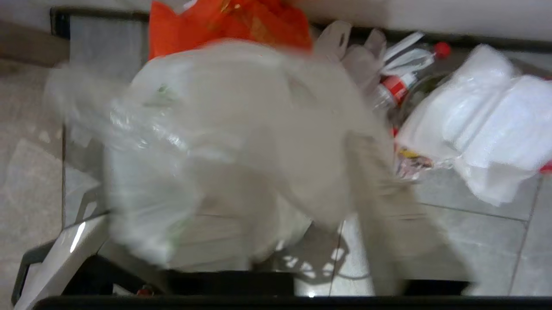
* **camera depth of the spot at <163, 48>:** 39.3 centimeters
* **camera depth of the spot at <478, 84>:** 49.5 centimeters
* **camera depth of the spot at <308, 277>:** 73.1 centimeters
